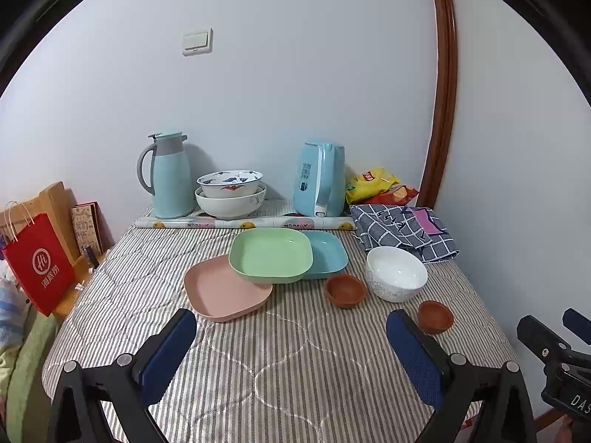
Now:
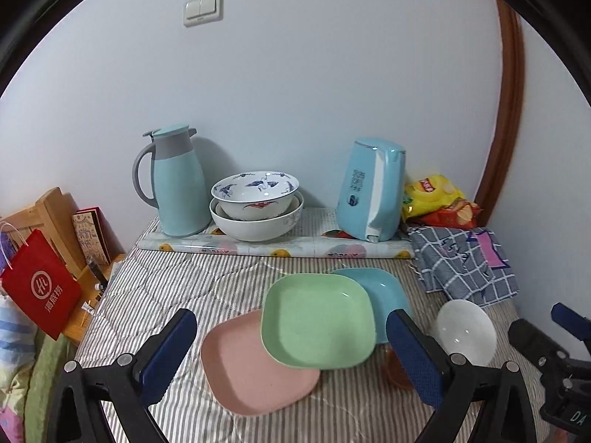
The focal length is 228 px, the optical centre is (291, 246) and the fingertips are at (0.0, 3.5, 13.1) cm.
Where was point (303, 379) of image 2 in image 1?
[260, 296]
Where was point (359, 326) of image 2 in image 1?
[301, 258]
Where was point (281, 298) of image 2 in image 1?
[245, 244]
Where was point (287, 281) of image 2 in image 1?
[249, 233]
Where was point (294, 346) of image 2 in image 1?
[252, 269]
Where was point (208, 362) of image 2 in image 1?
[189, 287]
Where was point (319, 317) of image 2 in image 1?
[272, 255]
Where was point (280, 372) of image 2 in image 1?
[243, 294]
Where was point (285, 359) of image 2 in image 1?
[244, 274]
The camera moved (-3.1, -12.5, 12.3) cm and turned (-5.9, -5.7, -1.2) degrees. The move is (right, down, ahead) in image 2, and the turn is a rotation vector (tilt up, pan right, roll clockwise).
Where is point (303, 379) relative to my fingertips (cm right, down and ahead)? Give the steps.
Match in image 1: (260, 296)
Lens distortion: too large to triangulate
Estimated depth: about 25.4 cm
Right of the camera: about 1.5 cm
Down from the camera: about 16.9 cm
Offset = (right, down, depth) - fingertips = (1.5, 16.9, 25.4) - (0.0, 3.5, 13.1) = (1.5, 13.4, 12.3) cm
Between the fingers? no
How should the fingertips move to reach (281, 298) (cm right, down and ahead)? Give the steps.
Match in image 1: (245, 244)
Lens distortion: small
With the camera's turn undone = (245, 244) rotated by (5.9, 5.7, 1.2) degrees = (268, 220)
Parallax in y = 220 - 298 = -78 px
Pixels from centre = 220 - 246 = -26 px
Depth = (focal length * move down - pixels from centre * move ahead) / parallax = (228 * (-12.5) - (-26) * 12.3) / (-78) = (-2850 - (-319.8)) / (-78) = -2530.2 / (-78) = 32.4 cm
Right of the camera = (x - centre x) * depth / focal length = (281 - 291) * 32.4 / 228 = -1.4 cm
Down from the camera = (y - centre y) * depth / focal length = (298 - 246) * 32.4 / 228 = 7.4 cm
Offset = (right, down, depth) - fingertips = (-1.4, 7.4, 32.4) - (0.0, 3.5, 13.1) = (-1.4, 3.9, 19.3) cm
Between the fingers? no
